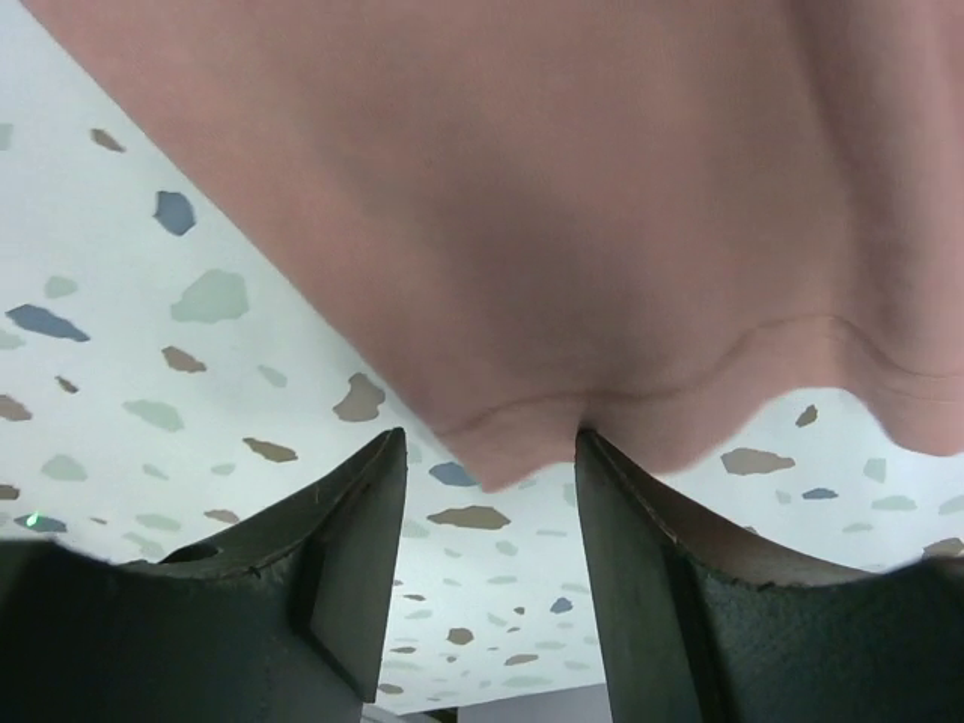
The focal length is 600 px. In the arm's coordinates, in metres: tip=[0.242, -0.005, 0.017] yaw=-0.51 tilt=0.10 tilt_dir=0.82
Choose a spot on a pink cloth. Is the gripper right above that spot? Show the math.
Pink cloth: pixel (637, 219)
Spot straight below the gripper: (487, 416)
Gap right in the image ≈ 0.030 m
Gap up in the image ≈ 0.057 m
Image right, in the arm's axes = (cos(yaw), sin(yaw)) = (cos(-0.51), sin(-0.51)) = (0.873, -0.488)
Image up, in the arm's axes = (-sin(yaw), cos(yaw)) = (0.488, 0.873)
Move = gap right × image right + gap up × image up = 0.030 × (0.873, -0.488) + 0.057 × (0.488, 0.873) = (0.054, 0.035) m
Goal = tip + move = (0.242, -0.005) + (0.054, 0.035) = (0.296, 0.030) m
Distance to move = √(0.054² + 0.035²) = 0.064 m
Lined up (within 0.02 m)? 0.064 ≥ 0.02, so no
